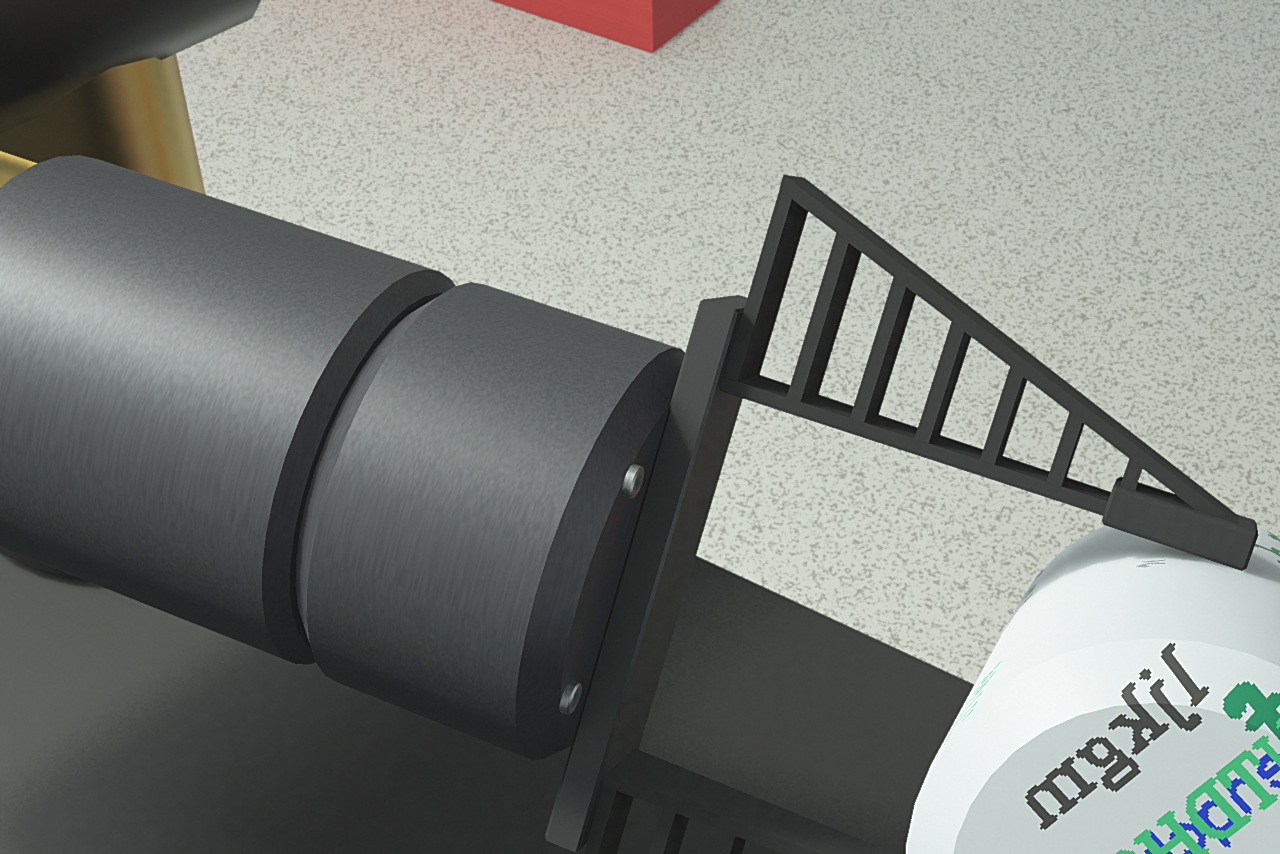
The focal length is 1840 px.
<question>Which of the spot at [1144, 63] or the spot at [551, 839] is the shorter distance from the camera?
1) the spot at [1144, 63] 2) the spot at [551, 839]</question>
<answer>2</answer>
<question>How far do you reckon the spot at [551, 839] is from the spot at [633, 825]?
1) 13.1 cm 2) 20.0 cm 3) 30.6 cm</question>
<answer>1</answer>
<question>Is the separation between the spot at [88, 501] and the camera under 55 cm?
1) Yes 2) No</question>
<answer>1</answer>
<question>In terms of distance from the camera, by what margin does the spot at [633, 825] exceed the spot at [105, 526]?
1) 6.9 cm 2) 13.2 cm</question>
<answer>2</answer>
